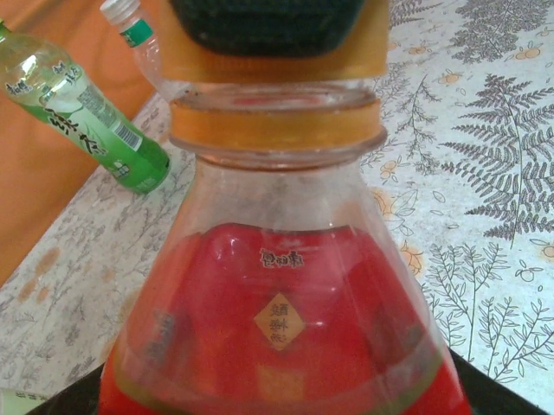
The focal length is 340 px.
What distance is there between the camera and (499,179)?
0.23m

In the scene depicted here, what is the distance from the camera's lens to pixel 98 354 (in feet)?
0.98

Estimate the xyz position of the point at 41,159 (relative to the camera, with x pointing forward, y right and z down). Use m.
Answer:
(0.510, -0.361, -0.072)

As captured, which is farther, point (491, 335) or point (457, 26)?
point (457, 26)

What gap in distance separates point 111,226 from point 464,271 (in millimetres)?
376

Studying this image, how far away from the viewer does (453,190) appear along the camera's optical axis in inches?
9.29

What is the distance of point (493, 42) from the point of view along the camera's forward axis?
299 mm

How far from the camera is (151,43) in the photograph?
15.20 inches

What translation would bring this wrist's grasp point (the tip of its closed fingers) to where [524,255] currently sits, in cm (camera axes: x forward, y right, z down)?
(9.7, 14.1, -0.5)

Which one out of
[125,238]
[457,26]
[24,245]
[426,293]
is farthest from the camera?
[24,245]

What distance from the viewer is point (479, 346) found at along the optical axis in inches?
7.01

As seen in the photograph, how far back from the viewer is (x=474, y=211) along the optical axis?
221 millimetres

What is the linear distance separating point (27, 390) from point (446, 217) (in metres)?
0.39

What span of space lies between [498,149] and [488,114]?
0.121 feet

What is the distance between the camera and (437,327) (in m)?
0.19

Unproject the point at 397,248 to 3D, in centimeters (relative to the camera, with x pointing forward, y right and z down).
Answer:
(22.9, 8.1, 2.8)

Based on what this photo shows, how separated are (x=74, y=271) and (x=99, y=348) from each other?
12.8 centimetres

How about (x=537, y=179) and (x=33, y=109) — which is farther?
(x=33, y=109)

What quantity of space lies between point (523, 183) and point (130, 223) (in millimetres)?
378

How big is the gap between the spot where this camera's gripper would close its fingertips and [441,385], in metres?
0.05

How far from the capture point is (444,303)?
198mm

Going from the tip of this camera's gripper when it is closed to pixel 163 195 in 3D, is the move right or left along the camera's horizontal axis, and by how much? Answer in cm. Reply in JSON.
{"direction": "left", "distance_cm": 13.6}

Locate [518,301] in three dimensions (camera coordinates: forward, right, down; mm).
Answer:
(182, 131, 52)

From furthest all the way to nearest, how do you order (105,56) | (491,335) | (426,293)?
(105,56)
(426,293)
(491,335)

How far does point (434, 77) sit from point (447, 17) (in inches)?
3.73

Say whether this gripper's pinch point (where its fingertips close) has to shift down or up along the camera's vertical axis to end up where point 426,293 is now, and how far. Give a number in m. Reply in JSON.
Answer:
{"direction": "down", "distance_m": 0.020}

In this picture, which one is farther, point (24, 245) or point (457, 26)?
point (24, 245)
